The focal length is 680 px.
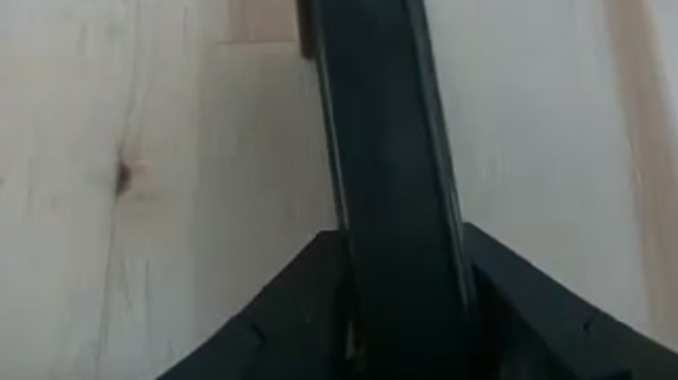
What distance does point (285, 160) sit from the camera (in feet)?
0.388

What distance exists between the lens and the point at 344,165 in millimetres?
84

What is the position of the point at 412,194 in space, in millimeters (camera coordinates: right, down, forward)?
(9, 0, 83)

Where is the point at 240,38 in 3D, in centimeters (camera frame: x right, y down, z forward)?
(-1.8, -2.8, 12.3)

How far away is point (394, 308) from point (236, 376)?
0.026m

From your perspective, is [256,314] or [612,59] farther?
[612,59]

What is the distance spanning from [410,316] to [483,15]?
69 millimetres

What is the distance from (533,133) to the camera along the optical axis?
12.2 centimetres

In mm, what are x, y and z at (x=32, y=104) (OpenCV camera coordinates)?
(-54, -15, 117)

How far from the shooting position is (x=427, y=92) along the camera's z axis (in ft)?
0.278

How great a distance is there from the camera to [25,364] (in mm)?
109

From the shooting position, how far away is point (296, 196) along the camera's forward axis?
4.61 inches

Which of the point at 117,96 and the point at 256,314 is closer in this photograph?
the point at 256,314

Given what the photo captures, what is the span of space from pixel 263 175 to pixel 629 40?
7.5 centimetres

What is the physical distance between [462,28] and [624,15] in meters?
0.033

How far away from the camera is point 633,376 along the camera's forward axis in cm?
6.2

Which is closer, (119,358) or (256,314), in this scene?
(256,314)

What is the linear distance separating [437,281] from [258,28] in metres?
0.064

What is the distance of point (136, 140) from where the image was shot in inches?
4.62

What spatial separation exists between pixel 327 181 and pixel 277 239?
0.013 meters

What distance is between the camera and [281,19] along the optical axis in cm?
12.4
